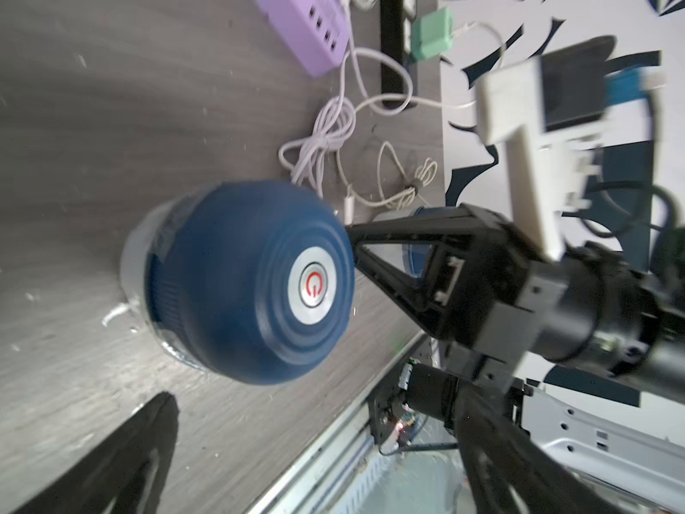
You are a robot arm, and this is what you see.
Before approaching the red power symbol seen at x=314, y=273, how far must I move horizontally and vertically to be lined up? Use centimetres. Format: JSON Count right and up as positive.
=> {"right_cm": 0.2, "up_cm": 2.9}
